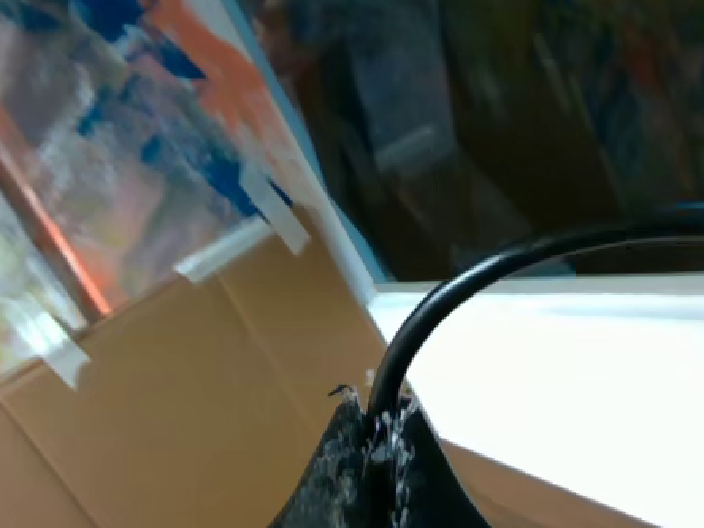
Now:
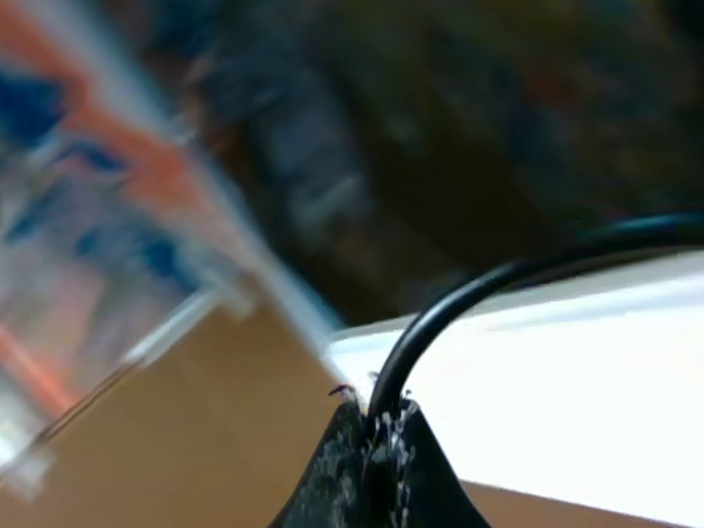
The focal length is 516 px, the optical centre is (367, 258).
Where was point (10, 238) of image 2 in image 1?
[80, 129]
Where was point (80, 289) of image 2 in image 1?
[140, 192]
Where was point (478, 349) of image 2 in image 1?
[539, 328]
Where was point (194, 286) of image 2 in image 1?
[251, 210]
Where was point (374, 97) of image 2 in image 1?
[465, 46]
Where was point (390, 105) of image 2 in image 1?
[480, 58]
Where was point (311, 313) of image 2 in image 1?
[361, 259]
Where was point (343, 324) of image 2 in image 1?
[388, 277]
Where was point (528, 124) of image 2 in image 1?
[620, 104]
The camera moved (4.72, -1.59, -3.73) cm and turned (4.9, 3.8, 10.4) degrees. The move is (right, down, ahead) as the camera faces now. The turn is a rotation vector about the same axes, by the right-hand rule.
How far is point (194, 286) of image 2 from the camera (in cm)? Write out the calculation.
Match in image 1: (251, 210)
Lens distortion: small
Corrected for the turn = (251, 210) rotated by (-4.9, -3.8, -10.4) degrees = (212, 279)
Disparity in x = 212 - 194 = 18 px
Pixels from centre = 212 - 367 = -155 px
Depth = (focal length * move right - pixels from centre * move ahead) / disparity = (516 * 4.72 - (-155) * (-3.73)) / 18 = (2435.52 - 578.15) / 18 = 1857.37 / 18 = 103.2 cm
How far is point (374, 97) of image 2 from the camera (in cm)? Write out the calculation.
Match in image 1: (465, 46)
Lens distortion: small
Corrected for the turn = (465, 46) rotated by (-4.9, -3.8, -10.4) degrees = (393, 87)
Disparity in x = 393 - 374 = 19 px
Pixels from centre = 393 - 367 = 26 px
Depth = (focal length * move right - pixels from centre * move ahead) / disparity = (516 * 4.72 - 26 * (-3.73)) / 19 = (2435.52 - (-96.98)) / 19 = 2532.5 / 19 = 133.3 cm
